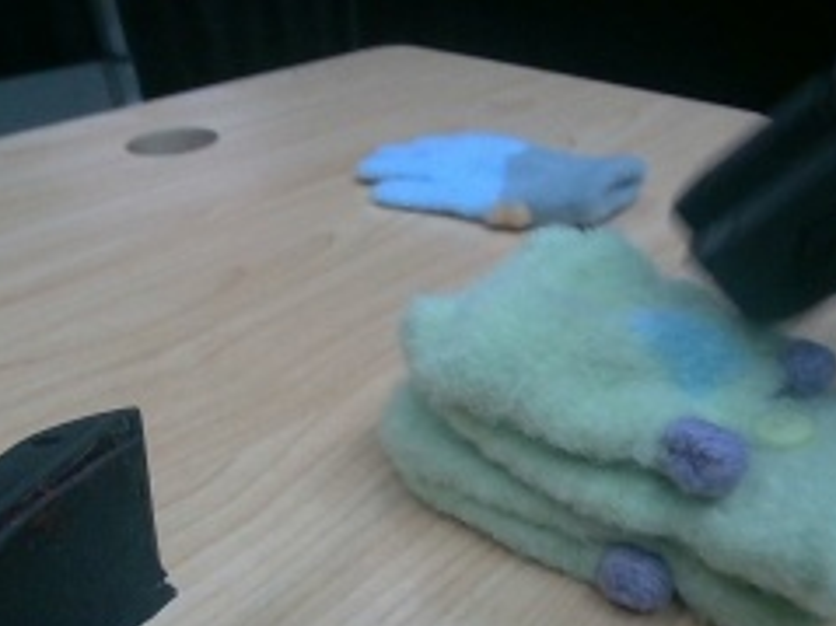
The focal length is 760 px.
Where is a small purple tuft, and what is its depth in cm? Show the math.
Position in the image: (634, 578)
Opposite edges: (596, 578), (669, 578)
Size in pixels = 669 - 596 = 73 px
True size ~ 1.5 cm
Distance from the camera = focal length * true size / size in pixels = 760 * 1.5 / 73 = 15.6 cm
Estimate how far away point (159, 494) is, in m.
0.190
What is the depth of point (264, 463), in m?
0.199
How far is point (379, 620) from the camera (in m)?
0.158
